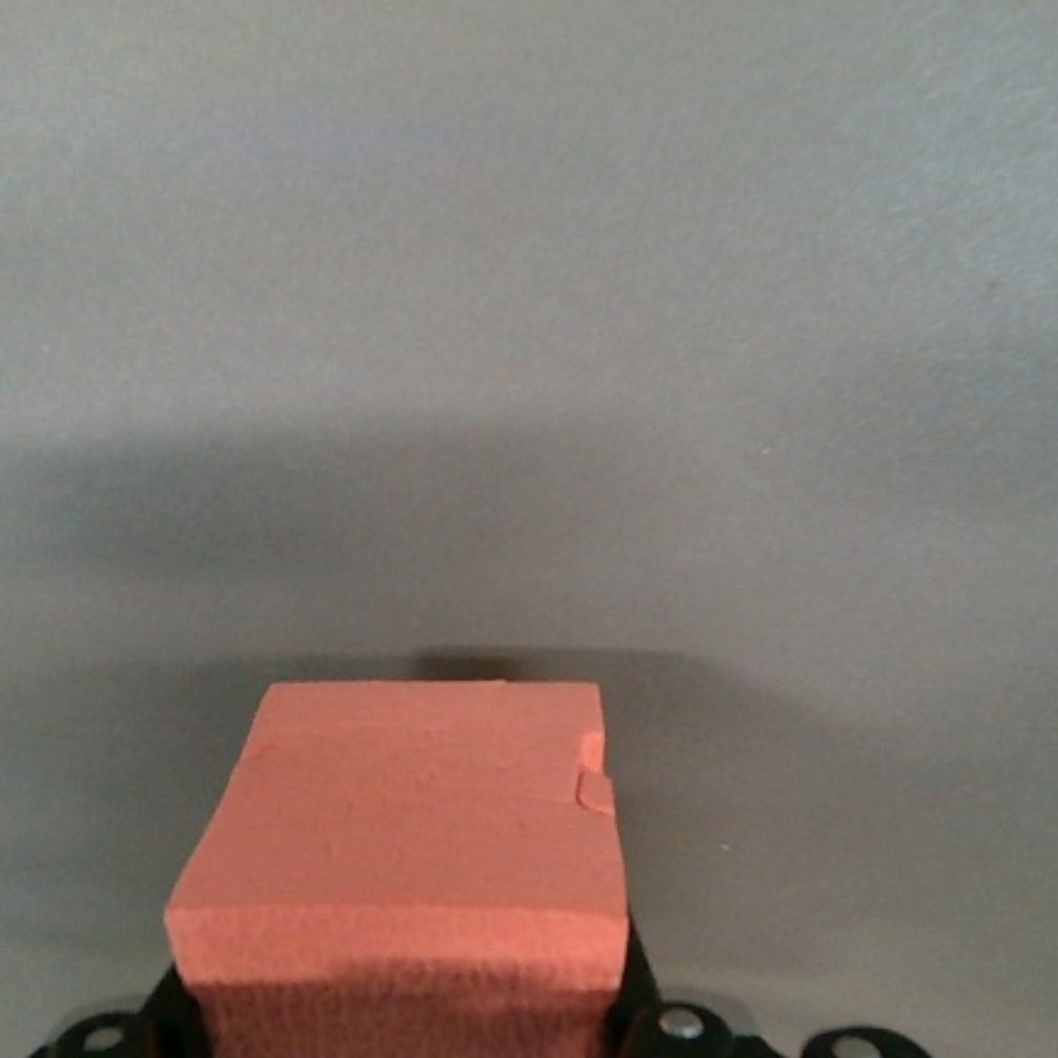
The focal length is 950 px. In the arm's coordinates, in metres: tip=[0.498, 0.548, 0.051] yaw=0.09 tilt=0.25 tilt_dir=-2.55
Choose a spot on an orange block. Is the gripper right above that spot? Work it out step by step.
Orange block: at (397, 924)
Where the gripper would land: (421, 936)
Offset right in the image ~ 0.007 m (measured in the arm's xy plane; from this camera angle, the point appears left of the landing spot)
Offset up in the image ~ 0.024 m
Image right, in the arm's axes = (cos(yaw), sin(yaw)) = (cos(0.09), sin(0.09)) = (0.996, 0.090)
Image up, in the arm's axes = (-sin(yaw), cos(yaw)) = (-0.090, 0.996)
Move = offset right * image right + offset up * image up = 0.007 * (0.996, 0.090) + 0.024 * (-0.090, 0.996) = (0.005, 0.025) m
Target = tip + move = (0.498, 0.548) + (0.005, 0.025) = (0.503, 0.573) m
Length of the move = sqrt(0.005**2 + 0.025**2) = 0.025 m
Lined up (within 0.02 m)? 0.025 >= 0.02, so no
